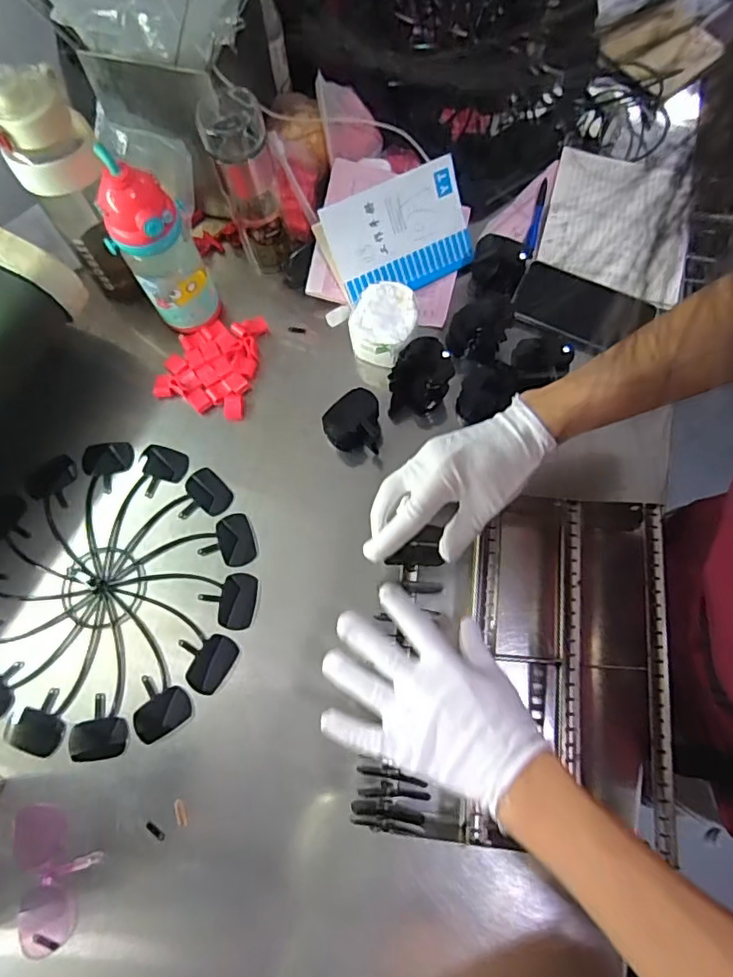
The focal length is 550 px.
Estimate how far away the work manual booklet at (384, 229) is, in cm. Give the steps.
Edge pixels: (327, 262), (463, 206)
Physical size across the line of sight: about 17.7 cm
Apparent size = sqrt((463 - 327)^2 + (262 - 206)^2) = 147 px
Depth = focal length * physical size / apparent size = 550 * 17.7 / 147 = 66.2 cm
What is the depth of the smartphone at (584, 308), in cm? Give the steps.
Edge pixels: (524, 273), (650, 321)
Physical size across the line of sight: about 15.9 cm
Apparent size = sqrt((650 - 524)^2 + (321 - 273)^2) = 135 px
Depth = focal length * physical size / apparent size = 550 * 15.9 / 135 = 64.8 cm
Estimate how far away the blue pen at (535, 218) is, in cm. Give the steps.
Edge pixels: (547, 180), (525, 259)
Physical size across the line of sight: about 10.5 cm
Apparent size = sqrt((547 - 525)^2 + (259 - 180)^2) = 82 px
Depth = focal length * physical size / apparent size = 550 * 10.5 / 82 = 70.4 cm
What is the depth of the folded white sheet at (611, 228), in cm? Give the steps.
Edge pixels: (671, 154), (670, 307)
Physical size across the line of sight: about 19.3 cm
Apparent size = sqrt((671 - 670)^2 + (307 - 154)^2) = 153 px
Depth = focal length * physical size / apparent size = 550 * 19.3 / 153 = 69.4 cm
